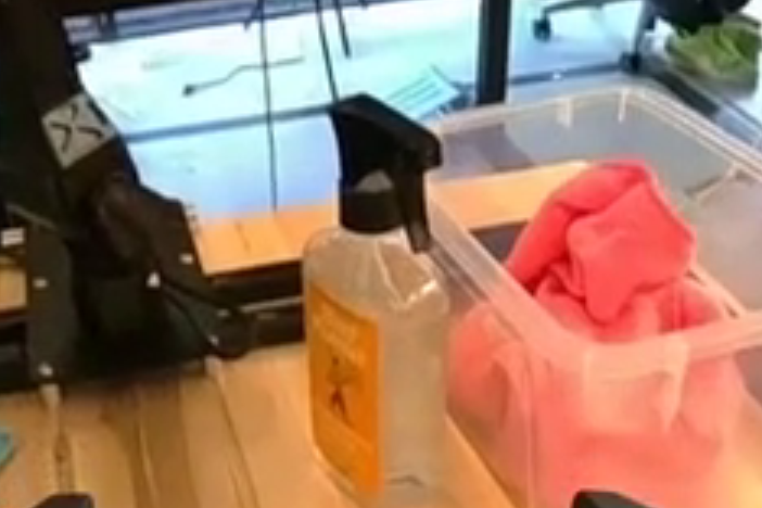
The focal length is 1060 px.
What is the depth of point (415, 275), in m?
0.506
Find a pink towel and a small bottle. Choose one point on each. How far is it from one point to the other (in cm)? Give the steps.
Pink towel: pixel (578, 431), depth ≈ 51.4 cm
Small bottle: pixel (369, 275), depth ≈ 50.9 cm
Gap in the image plane ≈ 12.7 cm
Depth gap = 51.4 - 50.9 = 0.5 cm
Distance = sqrt(gap in the image plane^2 + depth gap^2) = sqrt(12.7^2 + 0.5^2) = 12.7 cm
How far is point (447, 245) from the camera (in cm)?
51.3
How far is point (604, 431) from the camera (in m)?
0.510
